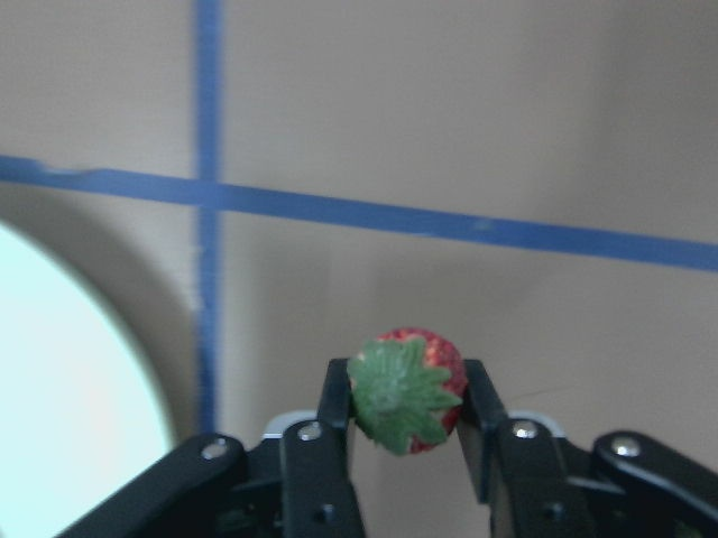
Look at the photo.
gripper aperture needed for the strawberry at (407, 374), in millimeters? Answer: 31 mm
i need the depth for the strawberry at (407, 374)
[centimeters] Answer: 13.5 cm
